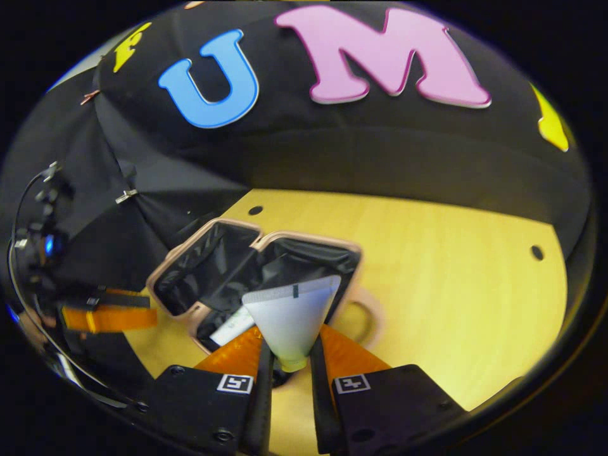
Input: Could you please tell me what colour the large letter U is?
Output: The letter U is blue.
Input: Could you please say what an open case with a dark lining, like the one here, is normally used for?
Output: Storing and carrying small items
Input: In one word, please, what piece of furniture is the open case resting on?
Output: Table
Input: Distance from camera to the case at column 263, row 266 minus distance to pixel column 271, row 307: what is it?
Output: about 39.0 cm
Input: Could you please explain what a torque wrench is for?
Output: A torque wrench is used to tighten a nut or bolt to a specific torque.
Input: distance pixel column 460, row 280 and pixel column 386, row 219
Output: about 26.7 cm
Input: I'm trying to tell which is farther from the camera, pixel column 254, row 133 or pixel column 460, row 280.
Output: pixel column 254, row 133
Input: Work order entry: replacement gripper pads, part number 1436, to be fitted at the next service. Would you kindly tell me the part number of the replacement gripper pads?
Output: The part number of the replacement gripper pads is 1436.
Input: Estimate the true distance between the case at column 263, row 266 and pixel column 254, row 133.
Output: about 38.3 cm
